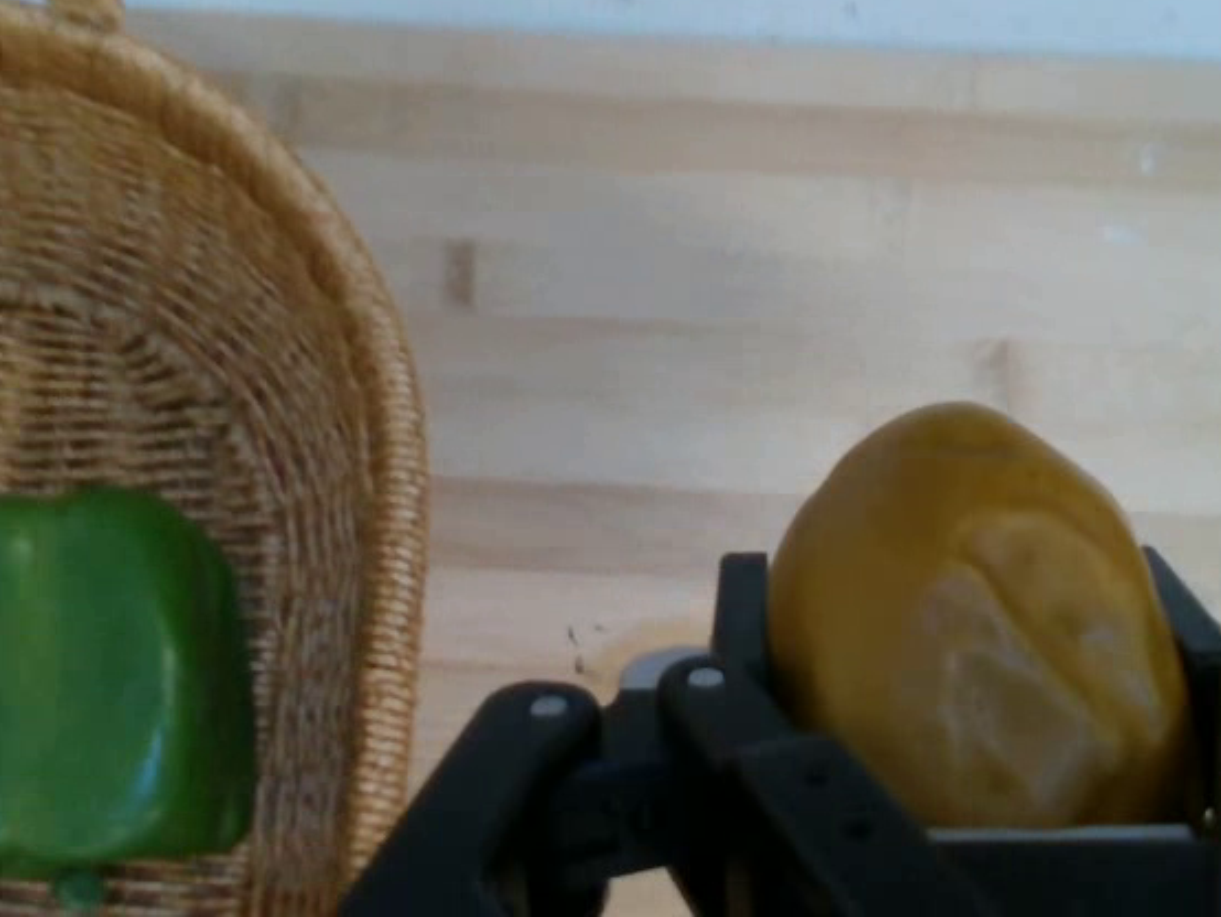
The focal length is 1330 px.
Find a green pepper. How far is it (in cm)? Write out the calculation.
Pixel: (106, 675)
Edge pixels: (120, 488), (120, 862)
Size in pixels = 862 − 488 = 374 px
Real size ≈ 7.8 cm
Depth = focal length × real size ÷ size in pixels = 1330 × 7.8 ÷ 374 = 27.7 cm
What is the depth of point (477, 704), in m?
0.335
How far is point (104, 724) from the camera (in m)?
0.263
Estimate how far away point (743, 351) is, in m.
0.370
